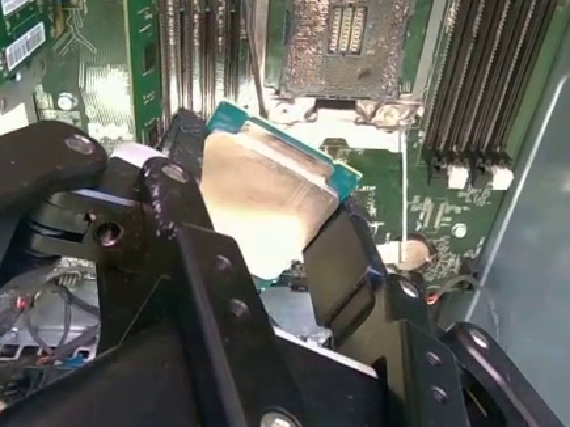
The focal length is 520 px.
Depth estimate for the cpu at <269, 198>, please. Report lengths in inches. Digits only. 5.7
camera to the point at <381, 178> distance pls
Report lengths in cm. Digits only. 26.0
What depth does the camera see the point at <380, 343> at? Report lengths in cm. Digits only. 10.6
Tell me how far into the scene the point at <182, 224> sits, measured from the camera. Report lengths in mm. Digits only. 93
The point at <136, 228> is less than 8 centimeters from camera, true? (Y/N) N
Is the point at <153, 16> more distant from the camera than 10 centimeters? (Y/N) Y
